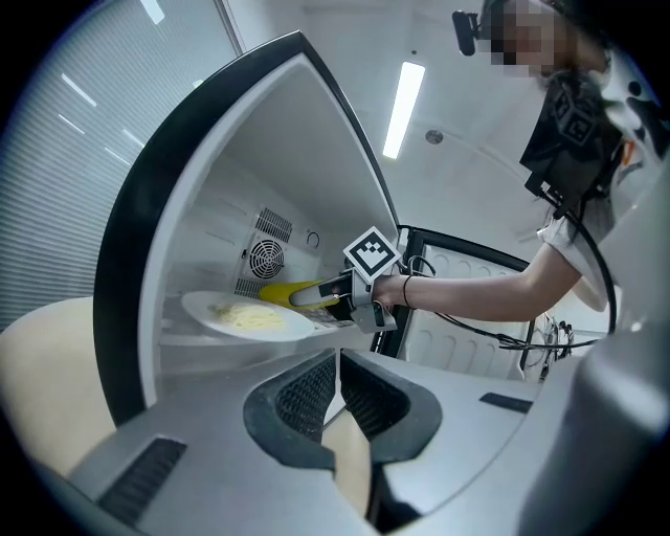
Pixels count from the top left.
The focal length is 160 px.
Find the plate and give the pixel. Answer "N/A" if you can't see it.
x=246, y=314

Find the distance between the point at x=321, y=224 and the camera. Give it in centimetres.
40.1

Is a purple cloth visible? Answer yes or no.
No.

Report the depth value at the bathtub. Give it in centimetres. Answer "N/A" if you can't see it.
N/A

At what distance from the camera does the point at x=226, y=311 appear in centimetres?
13.8

